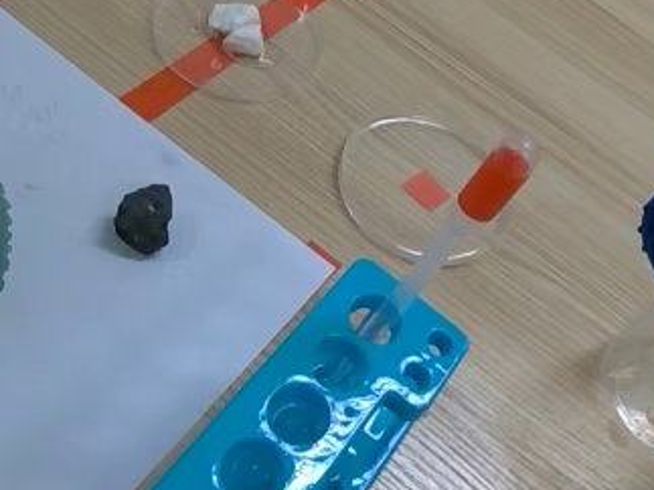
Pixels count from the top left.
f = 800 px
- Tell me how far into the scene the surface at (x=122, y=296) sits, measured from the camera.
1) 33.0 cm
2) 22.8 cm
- 1
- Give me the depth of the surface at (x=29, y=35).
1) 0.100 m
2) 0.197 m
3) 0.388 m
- 3
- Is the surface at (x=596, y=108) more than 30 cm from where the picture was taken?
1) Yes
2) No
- 1
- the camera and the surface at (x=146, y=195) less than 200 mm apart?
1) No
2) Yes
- 1
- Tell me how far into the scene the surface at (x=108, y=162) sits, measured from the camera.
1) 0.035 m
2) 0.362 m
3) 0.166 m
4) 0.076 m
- 2
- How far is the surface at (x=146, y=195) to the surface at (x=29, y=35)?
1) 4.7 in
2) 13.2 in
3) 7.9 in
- 1
